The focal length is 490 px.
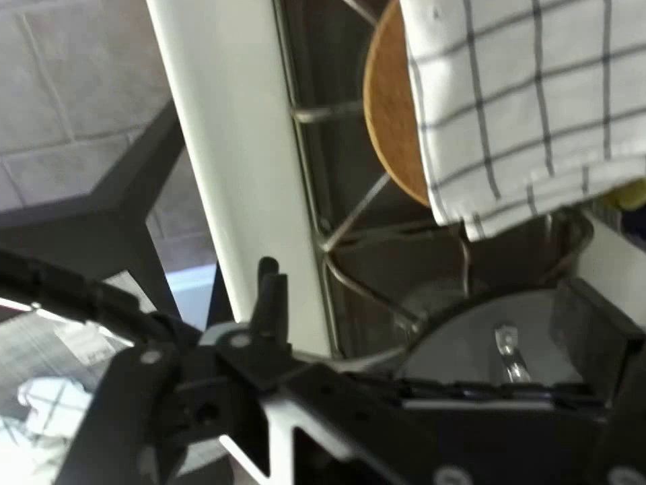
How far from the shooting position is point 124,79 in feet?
4.009

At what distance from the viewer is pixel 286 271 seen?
395 millimetres

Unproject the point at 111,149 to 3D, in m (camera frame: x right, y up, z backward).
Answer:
(-0.554, 0.244, -1.298)

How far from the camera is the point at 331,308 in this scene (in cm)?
41.8

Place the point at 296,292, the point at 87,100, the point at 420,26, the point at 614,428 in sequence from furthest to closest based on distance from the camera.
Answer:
the point at 87,100
the point at 296,292
the point at 420,26
the point at 614,428

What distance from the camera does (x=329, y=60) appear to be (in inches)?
13.29

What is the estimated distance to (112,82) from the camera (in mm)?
1224

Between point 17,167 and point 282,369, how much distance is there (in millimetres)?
1444

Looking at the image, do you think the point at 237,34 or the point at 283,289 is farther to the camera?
the point at 237,34

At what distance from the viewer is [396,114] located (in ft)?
0.990

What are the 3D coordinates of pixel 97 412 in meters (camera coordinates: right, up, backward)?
(-0.042, -0.031, -0.092)

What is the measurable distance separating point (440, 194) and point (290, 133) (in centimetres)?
11.5

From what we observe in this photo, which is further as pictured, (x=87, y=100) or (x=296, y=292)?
(x=87, y=100)

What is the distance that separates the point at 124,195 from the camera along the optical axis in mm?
575

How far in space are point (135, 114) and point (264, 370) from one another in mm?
1300

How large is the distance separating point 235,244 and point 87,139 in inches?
42.67

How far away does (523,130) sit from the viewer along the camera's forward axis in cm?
29.7
